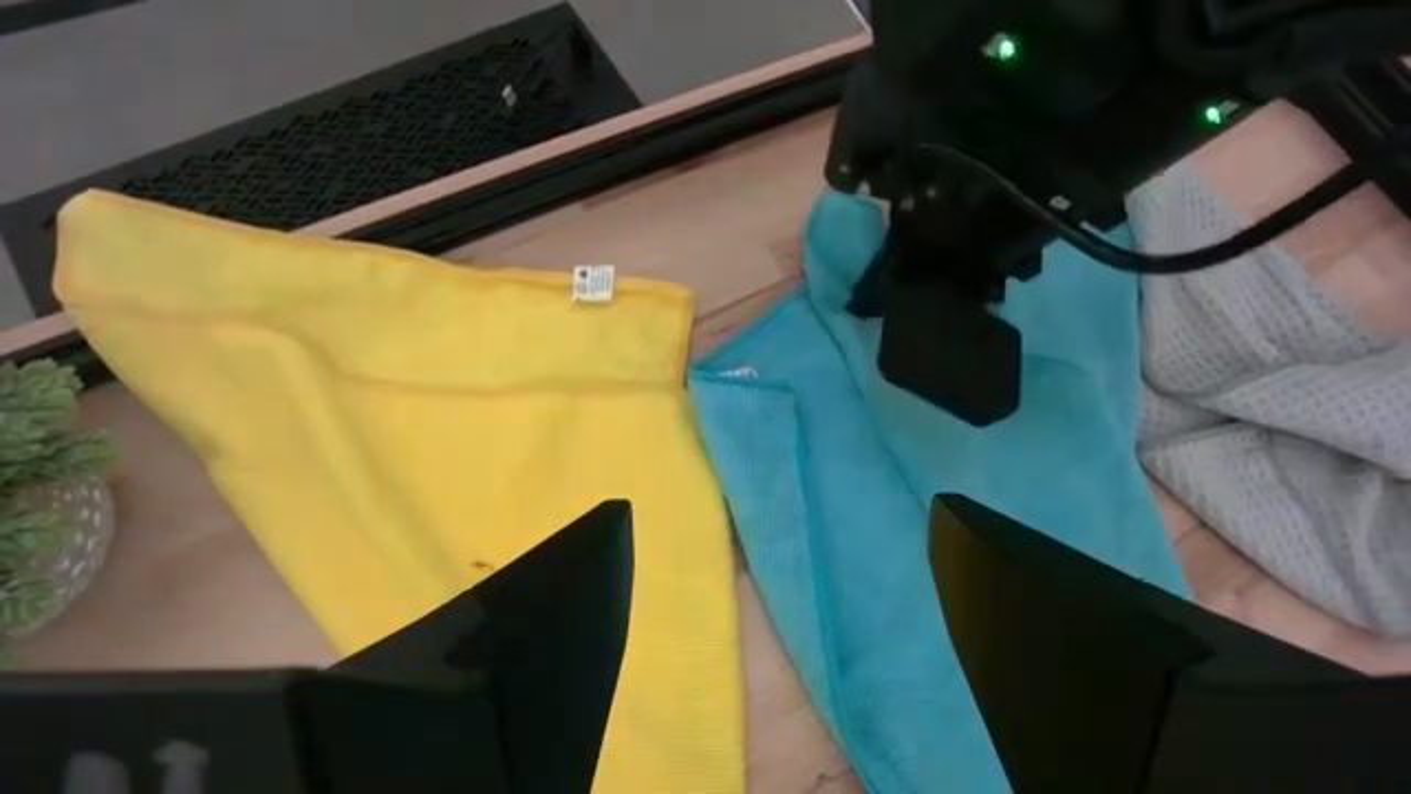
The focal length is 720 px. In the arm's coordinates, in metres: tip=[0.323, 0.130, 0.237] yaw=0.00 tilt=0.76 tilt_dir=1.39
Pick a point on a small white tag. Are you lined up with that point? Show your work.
Small white tag: at (596, 276)
Spot straight below the gripper: (653, 643)
Error right in the image ~ -0.036 m
Error up in the image ~ 0.185 m
Image right, in the arm's axes = (cos(yaw), sin(yaw)) = (cos(0.00), sin(0.00)) = (1.000, 0.000)
Image up, in the arm's axes = (-sin(yaw), cos(yaw)) = (0.000, 1.000)
Move = error right * image right + error up * image up = -0.036 * (1.000, 0.000) + 0.185 * (0.000, 1.000) = (-0.036, 0.185) m
Goal = tip + move = (0.323, 0.130) + (-0.036, 0.185) = (0.287, 0.315) m
Distance to move = sqrt((-0.036)**2 + 0.185**2) = 0.188 m
Lined up (within 0.02 m)? 0.188 >= 0.02, so no
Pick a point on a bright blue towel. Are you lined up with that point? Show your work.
Bright blue towel: at (834, 453)
Spot straight below the gripper: (653, 643)
Error right in the image ~ 0.092 m
Error up in the image ~ 0.095 m
Image right, in the arm's axes = (cos(yaw), sin(yaw)) = (cos(0.00), sin(0.00)) = (1.000, 0.000)
Image up, in the arm's axes = (-sin(yaw), cos(yaw)) = (0.000, 1.000)
Move = error right * image right + error up * image up = 0.092 * (1.000, 0.000) + 0.095 * (0.000, 1.000) = (0.092, 0.095) m
Goal = tip + move = (0.323, 0.130) + (0.092, 0.095) = (0.415, 0.225) m
Distance to move = sqrt(0.092**2 + 0.095**2) = 0.132 m
Lined up (within 0.02 m)? 0.132 >= 0.02, so no
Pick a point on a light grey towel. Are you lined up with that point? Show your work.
Light grey towel: at (1275, 411)
Spot straight below the gripper: (653, 643)
Error right in the image ~ 0.334 m
Error up in the image ~ 0.118 m
Image right, in the arm's axes = (cos(yaw), sin(yaw)) = (cos(0.00), sin(0.00)) = (1.000, 0.000)
Image up, in the arm's axes = (-sin(yaw), cos(yaw)) = (0.000, 1.000)
Move = error right * image right + error up * image up = 0.334 * (1.000, 0.000) + 0.118 * (0.000, 1.000) = (0.334, 0.118) m
Goal = tip + move = (0.323, 0.130) + (0.334, 0.118) = (0.657, 0.248) m
Distance to move = sqrt(0.334**2 + 0.118**2) = 0.354 m
Lined up (within 0.02 m)? 0.354 >= 0.02, so no
